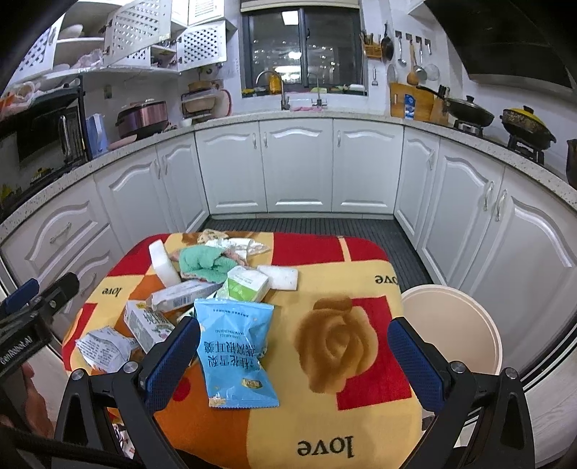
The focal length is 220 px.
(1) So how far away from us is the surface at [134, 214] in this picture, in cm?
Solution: Roughly 80.2 centimeters.
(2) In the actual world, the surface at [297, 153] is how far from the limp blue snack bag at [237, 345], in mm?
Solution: Roughly 1336 millimeters.
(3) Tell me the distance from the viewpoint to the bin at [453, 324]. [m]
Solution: Roughly 0.394 meters.
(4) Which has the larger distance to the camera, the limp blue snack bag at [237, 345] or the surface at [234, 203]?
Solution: The surface at [234, 203].
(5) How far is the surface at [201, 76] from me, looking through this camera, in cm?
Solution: Roughly 137.4 centimeters.
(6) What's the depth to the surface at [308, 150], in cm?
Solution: Roughly 129.1 centimeters.
